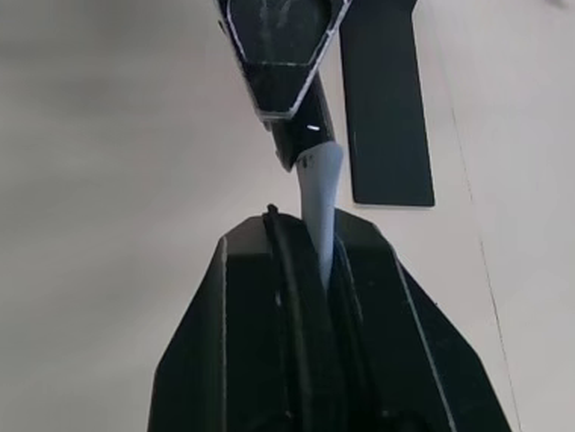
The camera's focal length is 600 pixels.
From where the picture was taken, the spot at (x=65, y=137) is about 15.4 cm away.
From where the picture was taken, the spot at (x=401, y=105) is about 27.4 cm away.
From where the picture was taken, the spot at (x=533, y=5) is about 41.3 cm away.
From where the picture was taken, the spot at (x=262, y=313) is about 6.8 cm away.
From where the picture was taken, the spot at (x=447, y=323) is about 7.0 cm away.
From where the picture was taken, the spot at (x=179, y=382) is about 6.5 cm away.
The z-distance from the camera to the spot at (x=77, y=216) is 15.5 cm.
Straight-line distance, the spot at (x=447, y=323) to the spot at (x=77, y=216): 11.2 cm.
